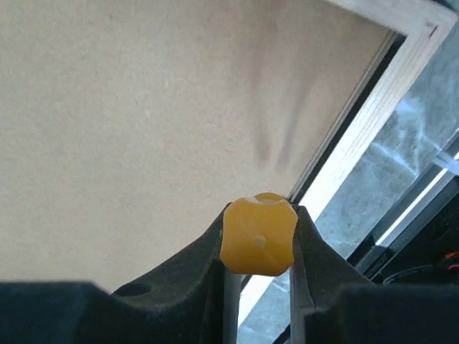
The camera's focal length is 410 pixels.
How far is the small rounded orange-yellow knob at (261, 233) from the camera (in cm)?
10.1
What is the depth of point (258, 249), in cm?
9.5
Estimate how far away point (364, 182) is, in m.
0.244
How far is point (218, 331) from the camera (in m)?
0.074
